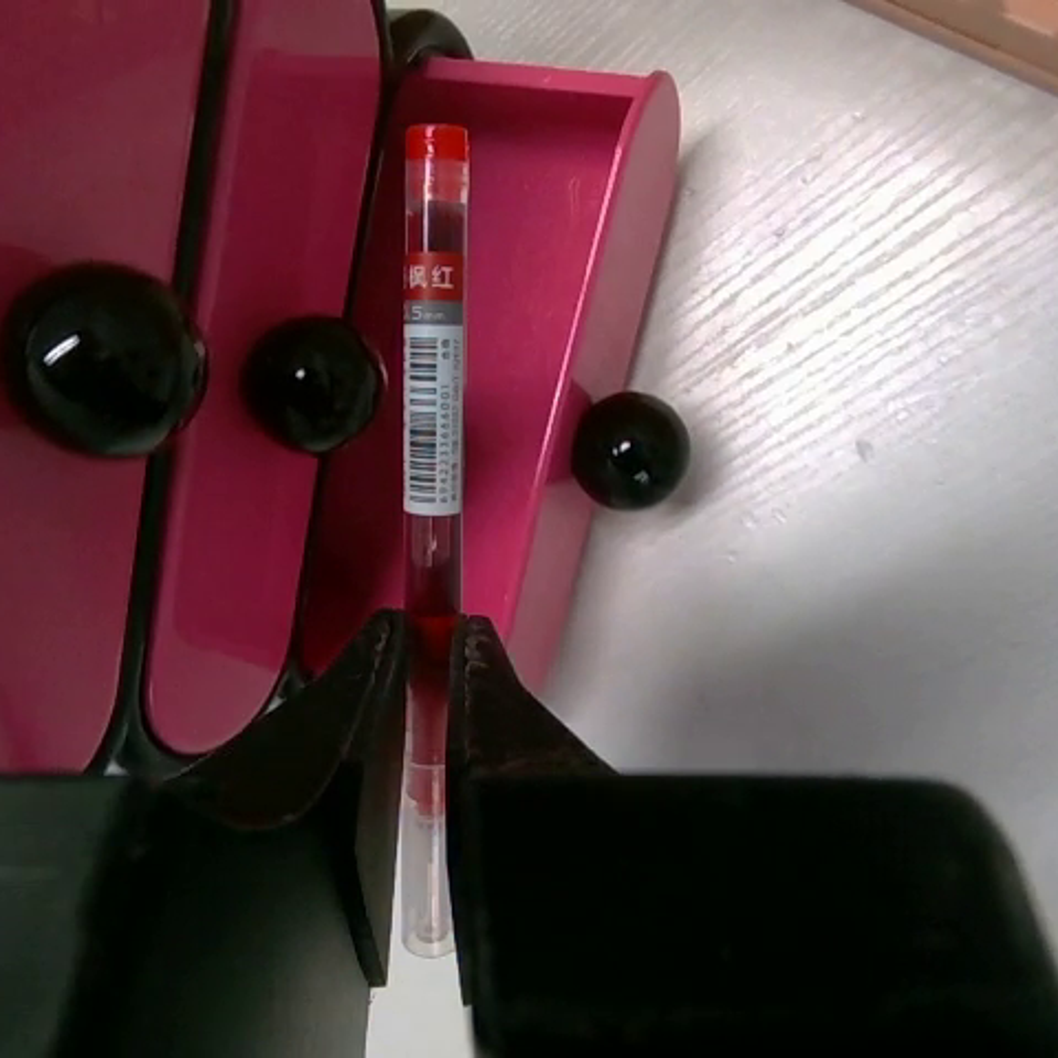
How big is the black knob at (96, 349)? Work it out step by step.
Physical size ≈ 2.9 cm
Edge pixels: (35, 282), (173, 434)
Apparent size = √((173 - 35)² + (434 - 282)²) = 205 px
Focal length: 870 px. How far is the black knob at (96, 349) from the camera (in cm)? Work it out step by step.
Distance from the camera = focal length · physical size / apparent size = 870 · 2.9 / 205 = 12.3 cm
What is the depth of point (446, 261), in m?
0.130
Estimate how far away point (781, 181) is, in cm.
23.1
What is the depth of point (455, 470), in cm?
14.0
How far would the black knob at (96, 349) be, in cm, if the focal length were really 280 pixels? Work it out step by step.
Distance from the camera = focal length · physical size / apparent size = 280 · 2.9 / 205 = 4.0 cm
